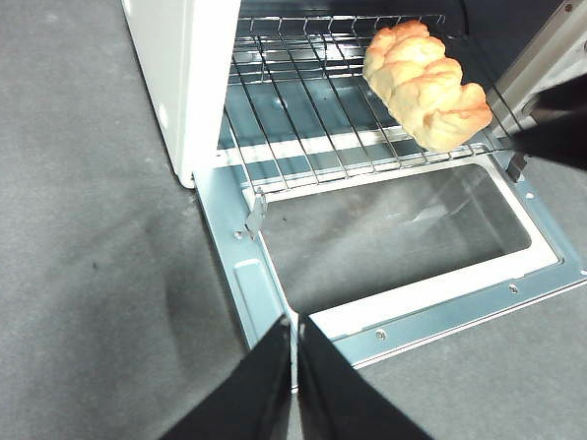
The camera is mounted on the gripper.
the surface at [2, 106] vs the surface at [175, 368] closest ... the surface at [175, 368]
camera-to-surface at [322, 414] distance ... 2.9 inches
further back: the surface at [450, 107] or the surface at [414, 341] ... the surface at [450, 107]
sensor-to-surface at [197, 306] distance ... 12.5 inches
